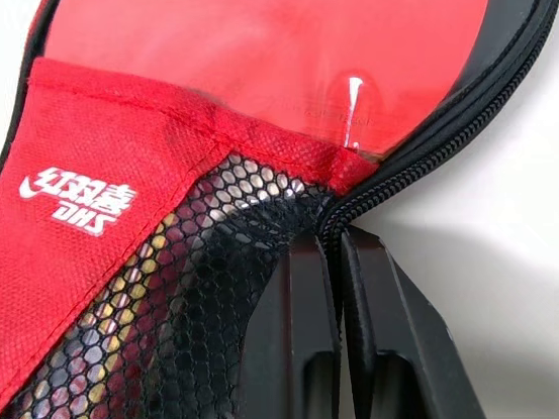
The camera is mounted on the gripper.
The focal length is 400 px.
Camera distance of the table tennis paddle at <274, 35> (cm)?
11.3 centimeters.
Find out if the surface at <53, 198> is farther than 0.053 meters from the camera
Yes.
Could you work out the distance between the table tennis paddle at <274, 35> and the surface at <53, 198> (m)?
0.079 meters.
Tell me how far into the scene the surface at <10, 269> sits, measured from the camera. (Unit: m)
0.109 meters.
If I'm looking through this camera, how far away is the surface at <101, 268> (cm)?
10.0 centimeters.
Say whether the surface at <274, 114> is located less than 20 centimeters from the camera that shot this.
Yes.
